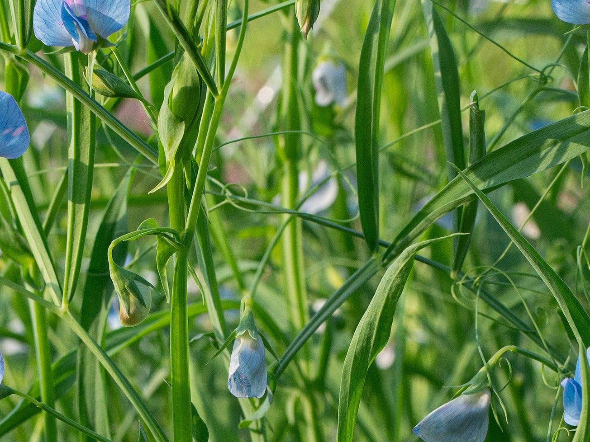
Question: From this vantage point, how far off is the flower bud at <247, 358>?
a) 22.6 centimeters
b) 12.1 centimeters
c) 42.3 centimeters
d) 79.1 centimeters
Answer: a) 22.6 centimeters

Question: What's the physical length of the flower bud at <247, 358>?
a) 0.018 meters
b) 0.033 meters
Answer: a) 0.018 meters

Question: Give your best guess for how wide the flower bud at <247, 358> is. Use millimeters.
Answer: 6 millimeters.

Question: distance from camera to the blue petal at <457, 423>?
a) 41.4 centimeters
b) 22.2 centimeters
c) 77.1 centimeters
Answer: b) 22.2 centimeters

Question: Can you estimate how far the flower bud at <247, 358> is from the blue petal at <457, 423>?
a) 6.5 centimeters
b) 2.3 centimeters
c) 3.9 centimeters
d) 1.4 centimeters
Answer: c) 3.9 centimeters

